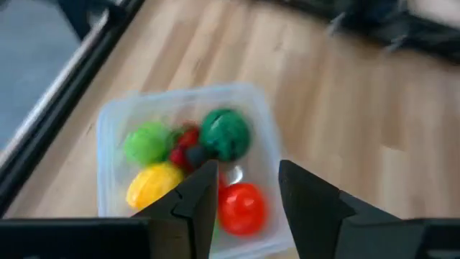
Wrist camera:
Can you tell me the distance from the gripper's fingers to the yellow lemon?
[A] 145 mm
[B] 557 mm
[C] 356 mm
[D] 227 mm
A
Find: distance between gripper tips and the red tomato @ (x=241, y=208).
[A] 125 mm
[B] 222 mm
A
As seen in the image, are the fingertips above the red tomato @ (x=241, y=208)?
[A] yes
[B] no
A
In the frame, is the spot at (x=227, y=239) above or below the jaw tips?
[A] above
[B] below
B
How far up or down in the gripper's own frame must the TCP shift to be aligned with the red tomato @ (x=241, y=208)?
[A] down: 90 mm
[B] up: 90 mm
A
